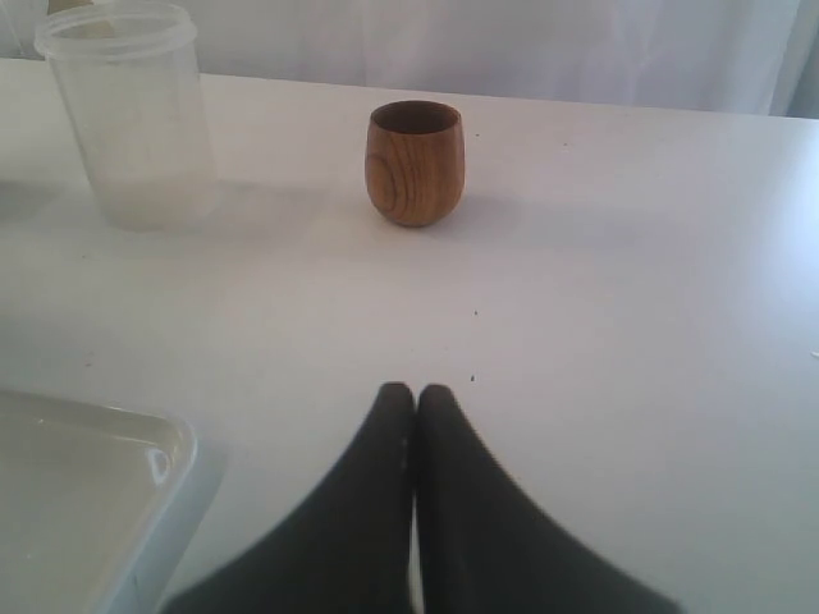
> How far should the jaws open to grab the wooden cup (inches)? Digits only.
3.1
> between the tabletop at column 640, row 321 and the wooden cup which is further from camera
wooden cup
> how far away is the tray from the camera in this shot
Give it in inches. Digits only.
13.0
